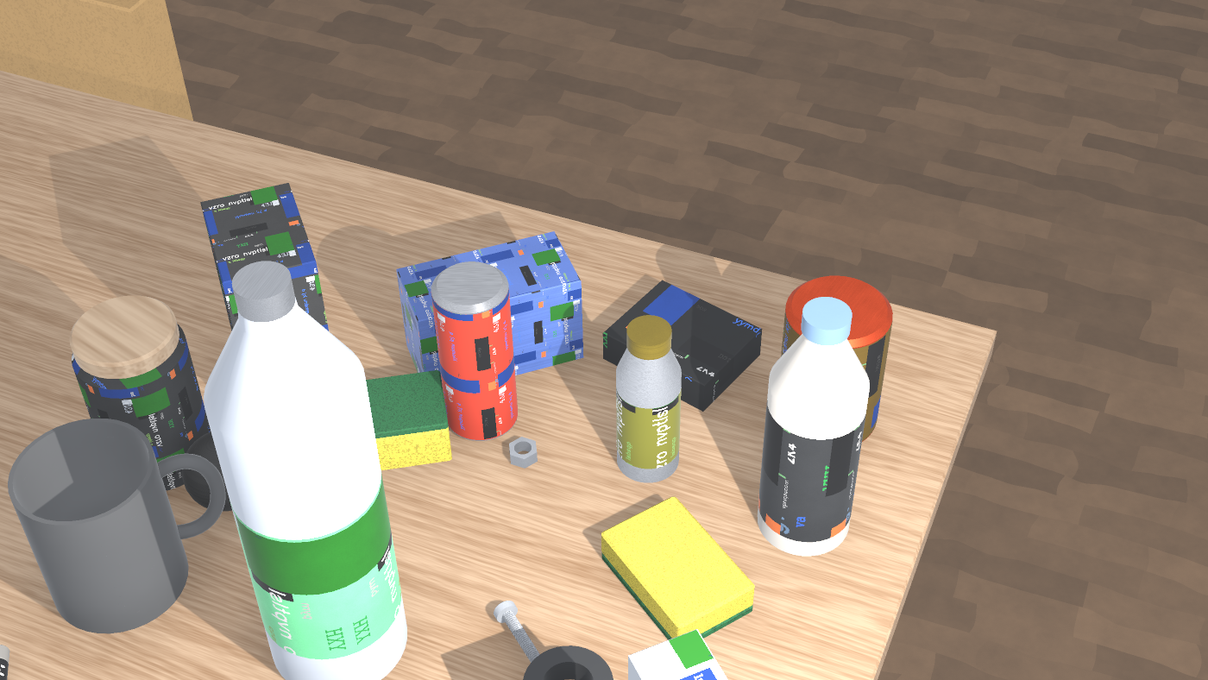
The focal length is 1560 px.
Along the viewing direction, how far away is the jar at pixel [140, 374] (cm)? Answer: 103 centimetres
distance from camera to the nut at pixel [523, 446] (cm)? Answer: 113 centimetres
Tell me how far into the scene the box at pixel [695, 341] sits, measured from the camera. Use cm. Answer: 117 centimetres
depth from camera for the spot at [981, 592]
Use cm. Answer: 215 centimetres
